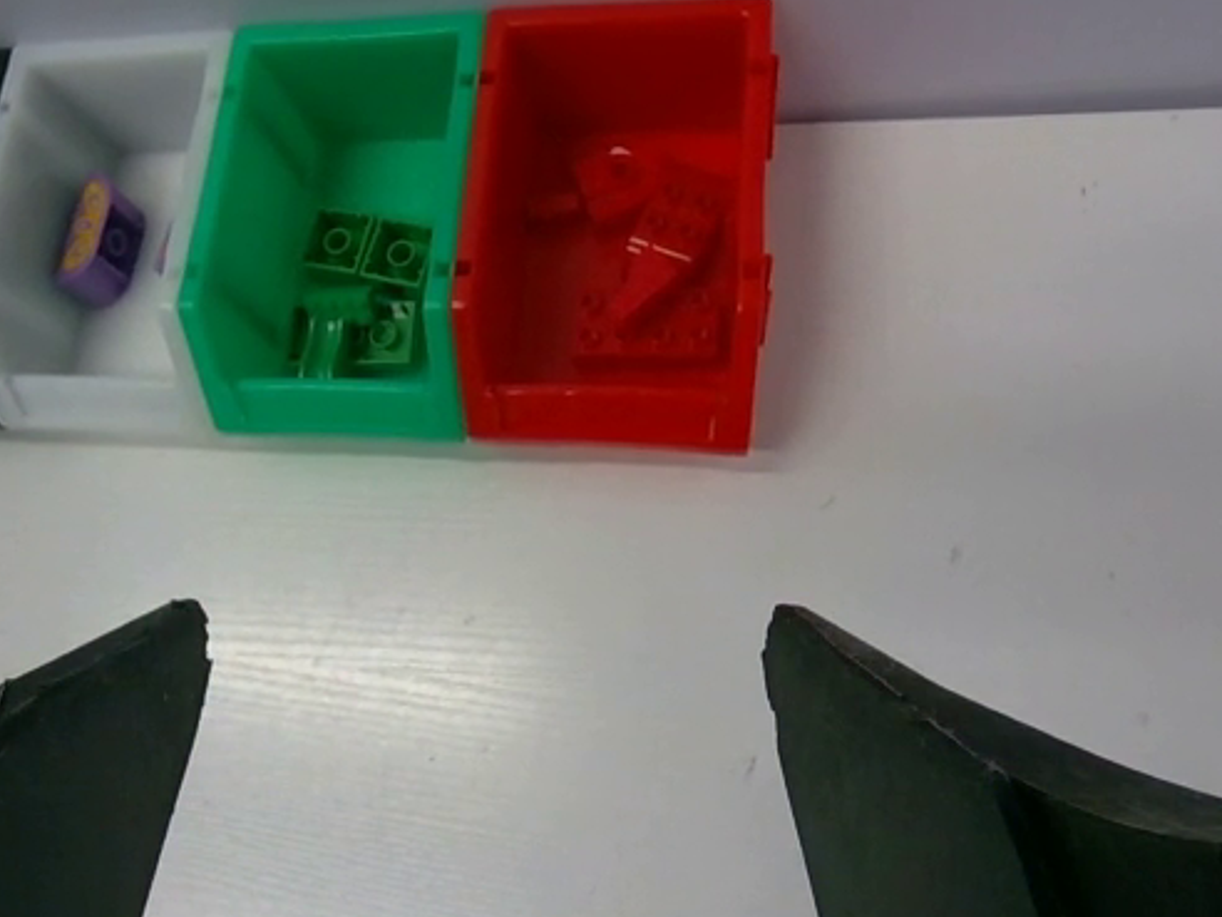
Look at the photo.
- Jaw opening for the red container at (609, 294) (m)?
- 0.118 meters.
- The red container at (609, 294) length (m)?
- 0.182 meters.
